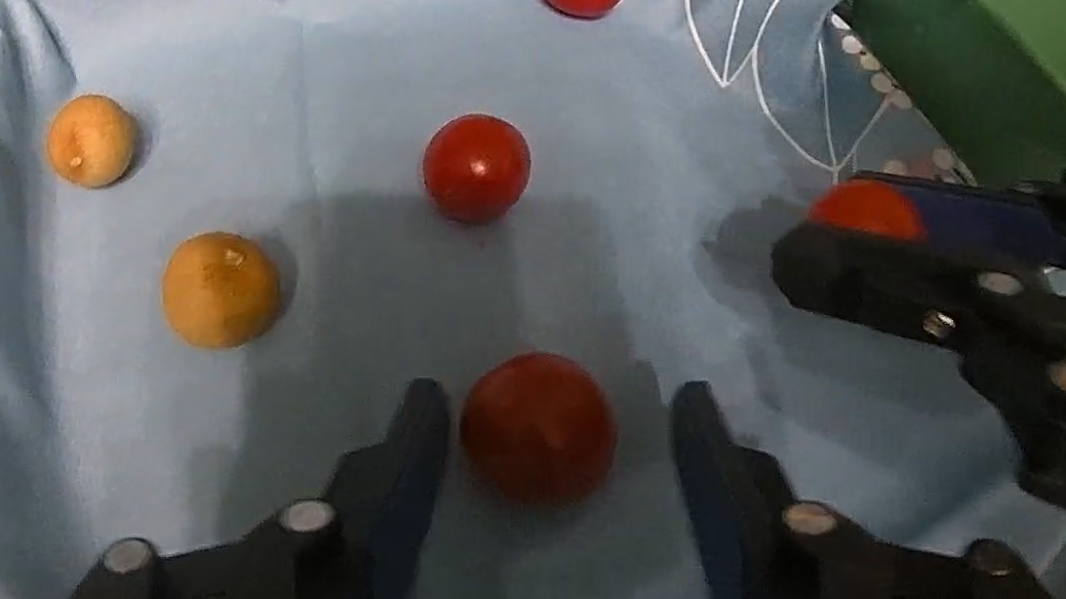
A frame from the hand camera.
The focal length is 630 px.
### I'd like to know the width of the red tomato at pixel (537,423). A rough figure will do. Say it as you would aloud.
three centimetres

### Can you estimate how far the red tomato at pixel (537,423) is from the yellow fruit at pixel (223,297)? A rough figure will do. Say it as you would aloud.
seven centimetres

